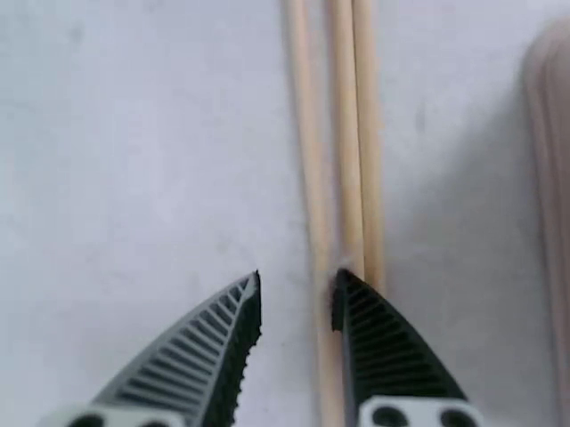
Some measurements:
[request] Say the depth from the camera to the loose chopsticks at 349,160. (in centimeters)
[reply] 12.6 centimeters.
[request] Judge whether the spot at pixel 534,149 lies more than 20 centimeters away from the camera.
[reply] No.
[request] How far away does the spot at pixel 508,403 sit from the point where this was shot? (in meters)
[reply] 0.130 meters.
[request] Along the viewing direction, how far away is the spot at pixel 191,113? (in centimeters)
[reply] 12.8 centimeters.
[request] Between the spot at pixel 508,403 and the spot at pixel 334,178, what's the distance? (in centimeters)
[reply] 9.2 centimeters.
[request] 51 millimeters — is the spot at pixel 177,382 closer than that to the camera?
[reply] No.
